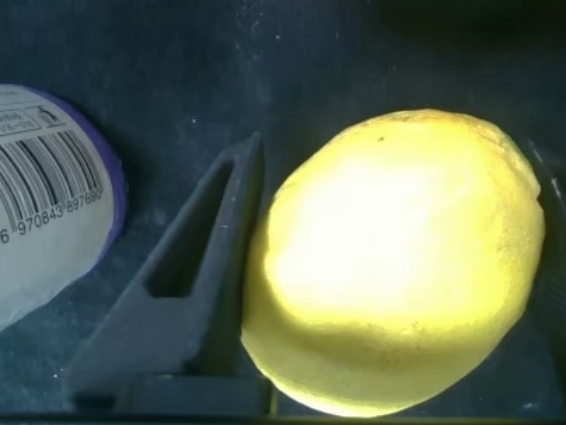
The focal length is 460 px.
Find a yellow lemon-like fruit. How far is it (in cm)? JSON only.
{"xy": [397, 248], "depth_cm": 8.3}
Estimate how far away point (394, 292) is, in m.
0.083
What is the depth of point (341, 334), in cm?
8.5
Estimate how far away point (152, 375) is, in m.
0.064
